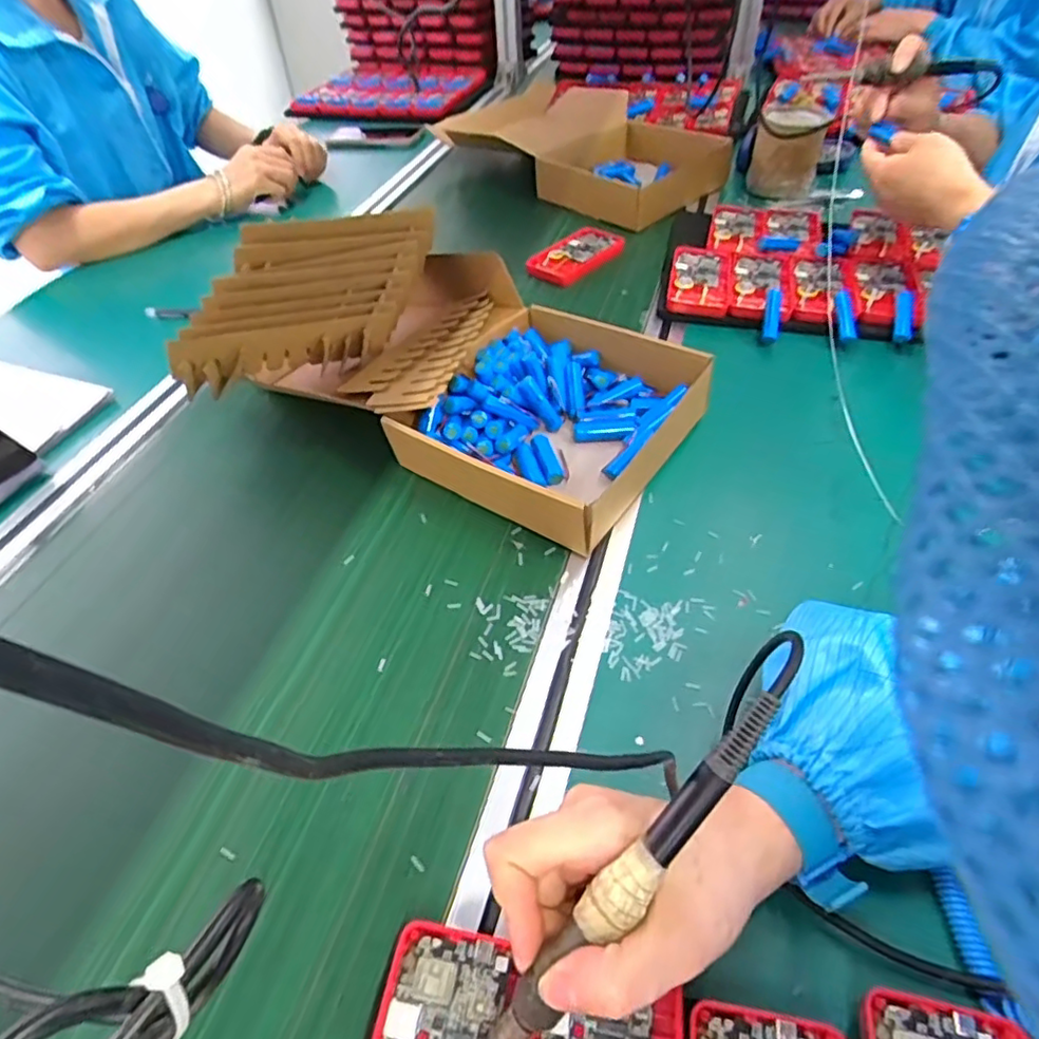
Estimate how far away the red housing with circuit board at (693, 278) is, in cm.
68.8
